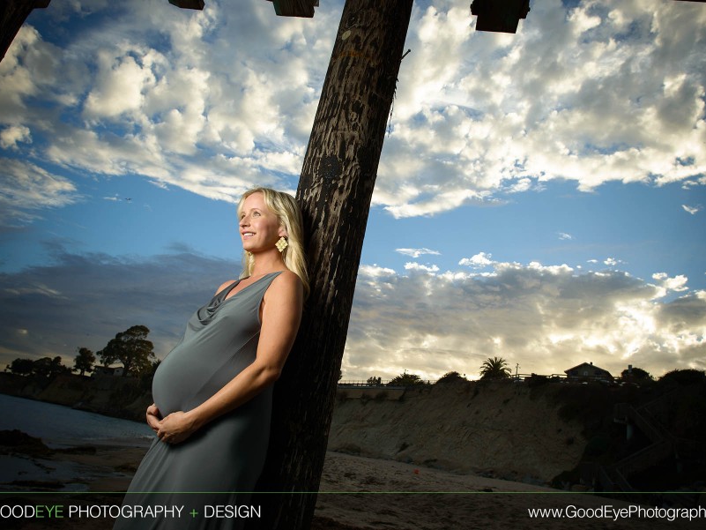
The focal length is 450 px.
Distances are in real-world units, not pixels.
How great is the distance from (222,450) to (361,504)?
1084 centimetres

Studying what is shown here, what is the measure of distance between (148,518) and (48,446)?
882 inches

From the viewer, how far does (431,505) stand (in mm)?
12187

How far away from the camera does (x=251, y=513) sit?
5.75 feet

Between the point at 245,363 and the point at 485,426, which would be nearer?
the point at 245,363

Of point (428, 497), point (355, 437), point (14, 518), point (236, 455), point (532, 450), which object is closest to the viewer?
point (236, 455)

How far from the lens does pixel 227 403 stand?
5.50 ft

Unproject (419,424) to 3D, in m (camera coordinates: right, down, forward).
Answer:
(5.54, 13.31, 37.21)

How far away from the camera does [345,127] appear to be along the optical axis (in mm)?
2198

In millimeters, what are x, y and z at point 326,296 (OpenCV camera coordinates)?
(-118, 142, 2021)

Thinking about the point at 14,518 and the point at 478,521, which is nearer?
the point at 14,518

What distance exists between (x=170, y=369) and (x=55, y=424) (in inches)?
1944

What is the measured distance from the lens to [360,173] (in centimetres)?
218

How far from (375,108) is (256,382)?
1.44 m

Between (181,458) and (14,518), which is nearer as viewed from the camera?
(181,458)

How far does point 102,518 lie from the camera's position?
6618mm

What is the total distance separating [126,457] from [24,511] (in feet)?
43.7

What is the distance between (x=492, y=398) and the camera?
3496 centimetres

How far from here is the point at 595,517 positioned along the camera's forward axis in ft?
37.7

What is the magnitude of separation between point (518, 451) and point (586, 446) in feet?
13.9

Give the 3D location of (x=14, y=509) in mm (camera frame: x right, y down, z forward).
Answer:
(-4771, 3442, 6486)

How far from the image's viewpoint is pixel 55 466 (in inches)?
535

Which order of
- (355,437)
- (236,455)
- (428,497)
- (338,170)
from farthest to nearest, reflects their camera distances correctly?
(355,437), (428,497), (338,170), (236,455)
